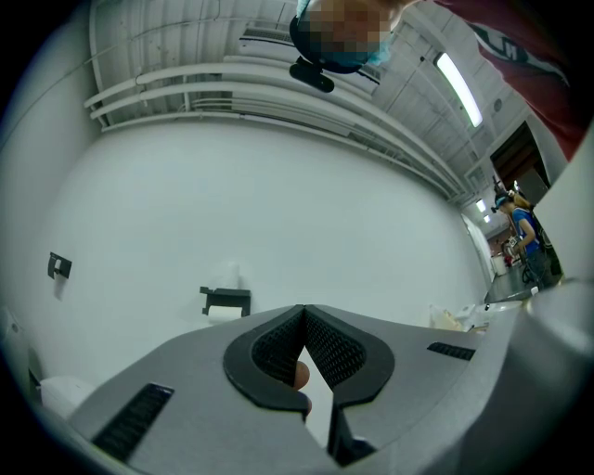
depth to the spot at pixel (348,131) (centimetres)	133.8
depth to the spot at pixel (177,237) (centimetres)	48.6
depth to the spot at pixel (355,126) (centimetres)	140.0
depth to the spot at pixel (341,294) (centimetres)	62.4
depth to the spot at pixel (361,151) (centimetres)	148.5
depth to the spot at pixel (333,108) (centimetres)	111.0
